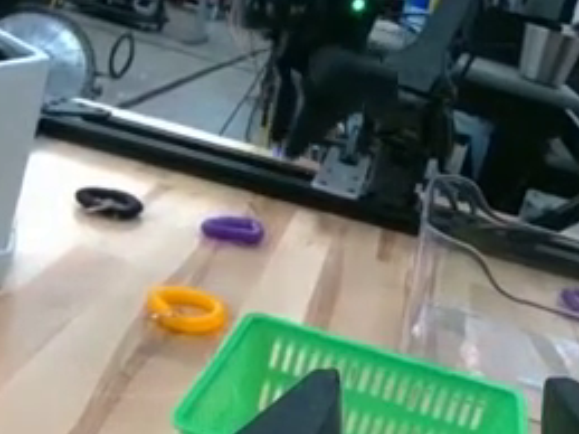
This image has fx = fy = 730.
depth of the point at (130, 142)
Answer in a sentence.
Measured from the camera, the point at (130, 142) is 57.5 cm away.
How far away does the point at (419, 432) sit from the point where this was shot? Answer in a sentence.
The point at (419, 432) is at a depth of 32.7 cm.
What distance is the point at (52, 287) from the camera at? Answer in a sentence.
From where the picture was taken, the point at (52, 287) is about 38.7 cm away.
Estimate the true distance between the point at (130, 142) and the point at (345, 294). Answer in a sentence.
As the crow flies, the point at (130, 142) to the point at (345, 294) is 23.2 cm.
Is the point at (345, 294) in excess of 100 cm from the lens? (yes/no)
No
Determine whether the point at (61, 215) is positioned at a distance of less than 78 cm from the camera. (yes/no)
Yes
